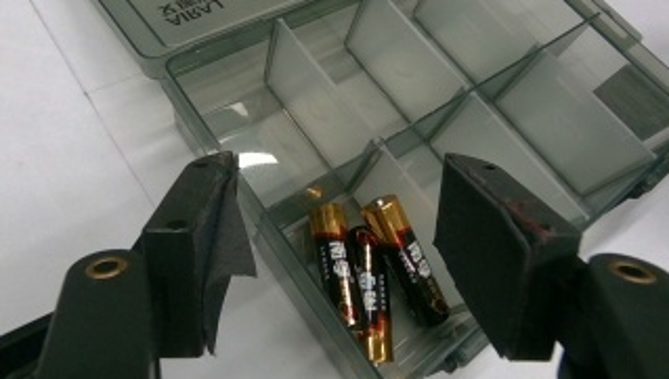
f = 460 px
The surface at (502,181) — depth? Estimated at 91 mm.
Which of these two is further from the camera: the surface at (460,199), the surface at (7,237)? the surface at (7,237)
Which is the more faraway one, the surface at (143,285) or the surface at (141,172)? That's the surface at (141,172).
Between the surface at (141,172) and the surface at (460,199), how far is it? roughly 166 mm
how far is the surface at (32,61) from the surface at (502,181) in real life approx 223 mm
